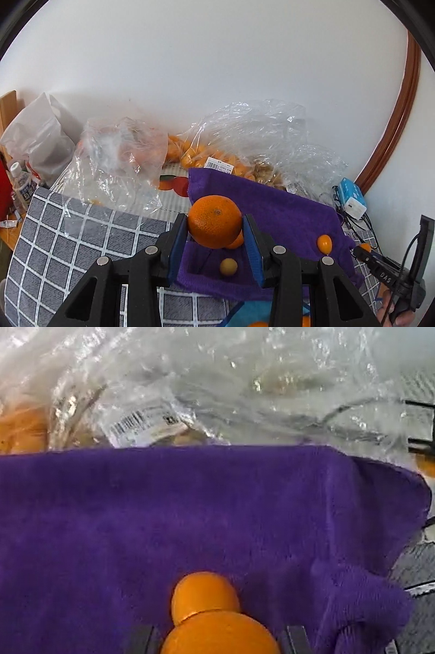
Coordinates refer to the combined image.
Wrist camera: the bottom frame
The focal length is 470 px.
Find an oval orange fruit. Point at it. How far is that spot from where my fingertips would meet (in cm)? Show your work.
Where the fingertips would meet: pixel (223, 648), depth ≈ 12.9 cm
Oval orange fruit: pixel (204, 595), depth ≈ 20.3 cm
Forward = object depth − fingertip depth = 20.3 − 12.9 = 7.4 cm
Right of the fingertips ≈ -0.8 cm
Down from the fingertips ≈ -0.3 cm
Total distance = √(forward² + right² + down²) = √(7.4² + (-0.8)² + (-0.3)²) = 7.4 cm
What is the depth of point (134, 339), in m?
0.328
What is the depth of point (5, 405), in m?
0.352
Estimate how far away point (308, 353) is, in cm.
32.6
